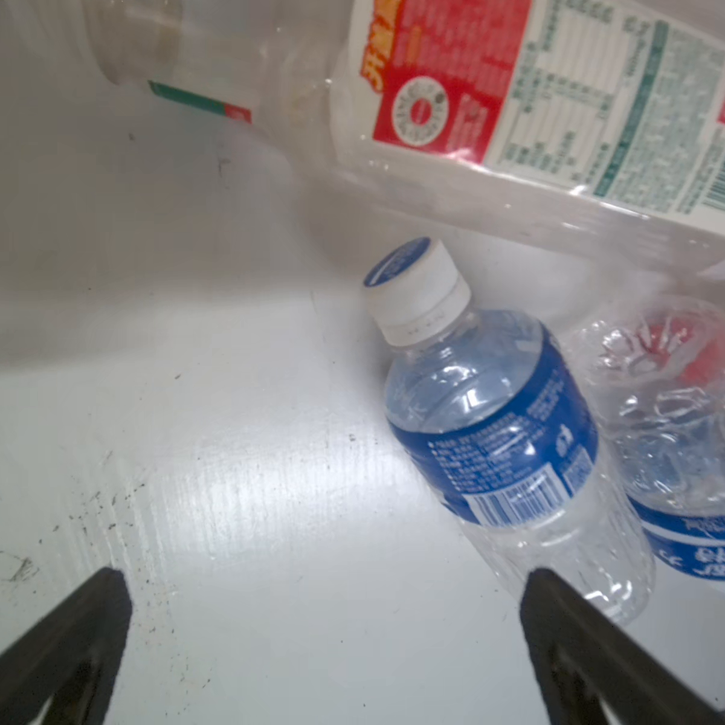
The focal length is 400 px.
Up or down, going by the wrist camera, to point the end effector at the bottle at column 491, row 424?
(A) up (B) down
(A)

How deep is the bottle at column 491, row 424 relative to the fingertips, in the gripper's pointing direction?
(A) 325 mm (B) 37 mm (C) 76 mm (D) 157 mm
(B)

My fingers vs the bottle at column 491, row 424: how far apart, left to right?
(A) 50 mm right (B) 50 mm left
(A)

